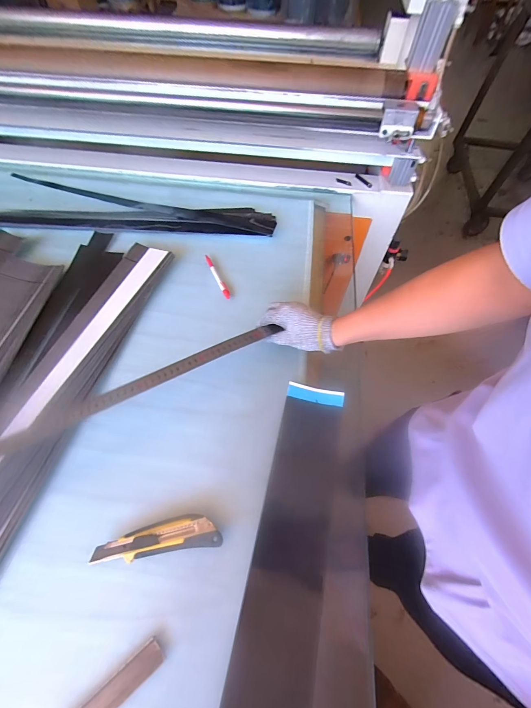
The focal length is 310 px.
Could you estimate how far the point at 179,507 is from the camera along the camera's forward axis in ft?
1.45

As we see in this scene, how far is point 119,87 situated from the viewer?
73.6cm

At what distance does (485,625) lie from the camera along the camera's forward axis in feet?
1.02

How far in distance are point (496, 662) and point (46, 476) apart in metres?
0.61

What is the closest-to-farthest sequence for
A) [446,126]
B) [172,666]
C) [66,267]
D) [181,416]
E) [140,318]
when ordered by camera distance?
[172,666]
[181,416]
[140,318]
[66,267]
[446,126]

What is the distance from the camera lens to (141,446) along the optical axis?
49.6 cm

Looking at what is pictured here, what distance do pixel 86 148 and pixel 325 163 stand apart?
69.6cm

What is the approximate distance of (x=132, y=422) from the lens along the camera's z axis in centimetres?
51.3

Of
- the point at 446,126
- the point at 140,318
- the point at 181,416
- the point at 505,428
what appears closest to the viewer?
the point at 505,428

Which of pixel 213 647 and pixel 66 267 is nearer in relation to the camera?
pixel 213 647

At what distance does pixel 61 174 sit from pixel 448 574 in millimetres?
1235

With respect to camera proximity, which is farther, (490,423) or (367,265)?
(367,265)

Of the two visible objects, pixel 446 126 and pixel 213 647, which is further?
pixel 446 126

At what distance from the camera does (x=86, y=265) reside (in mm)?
688

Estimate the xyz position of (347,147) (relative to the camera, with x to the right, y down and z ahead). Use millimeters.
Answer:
(201, -503, 747)

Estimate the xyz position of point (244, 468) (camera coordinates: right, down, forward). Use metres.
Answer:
(-0.033, 0.177, 0.476)

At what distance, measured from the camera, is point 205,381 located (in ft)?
1.78

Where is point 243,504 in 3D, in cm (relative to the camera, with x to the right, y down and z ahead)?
(-3.3, 22.0, 45.0)

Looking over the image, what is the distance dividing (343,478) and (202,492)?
68.8 cm

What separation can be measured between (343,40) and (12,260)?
124.1cm

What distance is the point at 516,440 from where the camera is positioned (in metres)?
0.21

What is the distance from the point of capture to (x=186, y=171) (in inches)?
36.67

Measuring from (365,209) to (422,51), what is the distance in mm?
335
